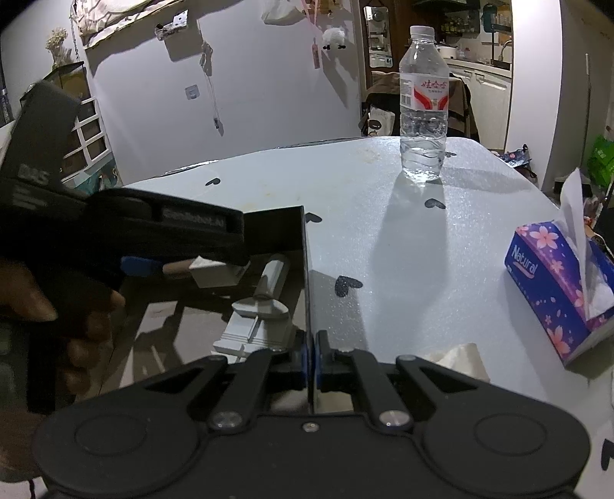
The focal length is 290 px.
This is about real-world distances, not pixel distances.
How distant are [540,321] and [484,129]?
2.00 m

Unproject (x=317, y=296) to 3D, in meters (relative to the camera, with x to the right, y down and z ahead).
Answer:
(0.003, 0.025, 0.240)

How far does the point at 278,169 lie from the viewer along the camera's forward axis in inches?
17.46

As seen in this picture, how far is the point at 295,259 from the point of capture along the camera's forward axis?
0.25m

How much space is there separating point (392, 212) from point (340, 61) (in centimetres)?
89.2

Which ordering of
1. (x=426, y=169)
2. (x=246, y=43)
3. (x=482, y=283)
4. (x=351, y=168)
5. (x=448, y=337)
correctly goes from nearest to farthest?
(x=448, y=337) < (x=482, y=283) < (x=426, y=169) < (x=351, y=168) < (x=246, y=43)

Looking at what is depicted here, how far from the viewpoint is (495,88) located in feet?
4.29

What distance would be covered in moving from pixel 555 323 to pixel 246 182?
43.3 centimetres

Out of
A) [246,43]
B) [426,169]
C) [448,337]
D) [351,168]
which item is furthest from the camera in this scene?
[246,43]

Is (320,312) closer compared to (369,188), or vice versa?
(320,312)

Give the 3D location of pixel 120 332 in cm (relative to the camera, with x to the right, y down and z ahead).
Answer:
(-18.5, 6.4, 22.3)

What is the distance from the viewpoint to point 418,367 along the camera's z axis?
0.253 feet

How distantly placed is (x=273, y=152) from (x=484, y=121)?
1.83 m

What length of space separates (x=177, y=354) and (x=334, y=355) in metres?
0.16

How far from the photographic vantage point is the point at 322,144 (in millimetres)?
508

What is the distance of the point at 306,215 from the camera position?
33.6cm

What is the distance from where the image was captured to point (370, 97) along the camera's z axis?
93.8cm

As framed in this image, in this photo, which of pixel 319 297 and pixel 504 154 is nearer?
pixel 319 297

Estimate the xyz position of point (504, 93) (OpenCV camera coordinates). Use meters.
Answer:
(1.199, -1.084, 1.241)

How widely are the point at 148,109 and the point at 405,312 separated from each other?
1237 mm

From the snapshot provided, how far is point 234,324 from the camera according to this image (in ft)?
0.67

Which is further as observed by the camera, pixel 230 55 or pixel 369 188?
pixel 230 55

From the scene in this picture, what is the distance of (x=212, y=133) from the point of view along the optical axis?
1.03m
